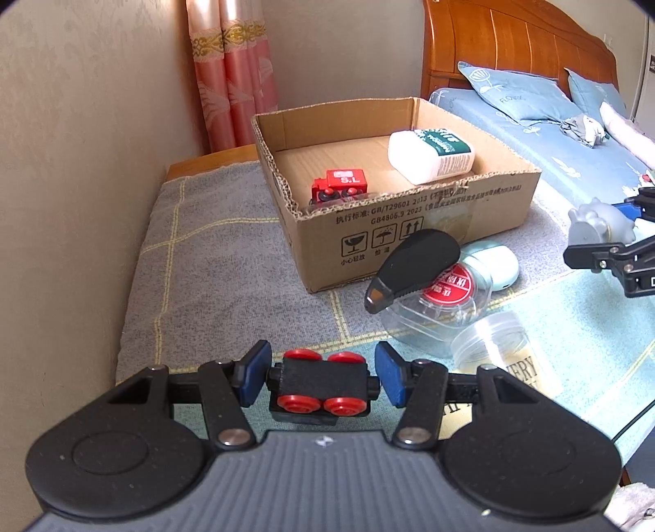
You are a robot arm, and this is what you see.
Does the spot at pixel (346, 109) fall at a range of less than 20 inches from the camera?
Yes.
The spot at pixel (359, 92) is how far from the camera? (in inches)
49.9
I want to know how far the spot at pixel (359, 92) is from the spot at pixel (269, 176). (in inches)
50.4
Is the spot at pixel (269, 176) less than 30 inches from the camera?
Yes.
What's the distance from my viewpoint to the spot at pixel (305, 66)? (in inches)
44.5
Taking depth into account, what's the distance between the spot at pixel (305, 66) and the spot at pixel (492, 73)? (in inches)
33.4
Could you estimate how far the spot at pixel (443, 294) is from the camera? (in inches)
7.6
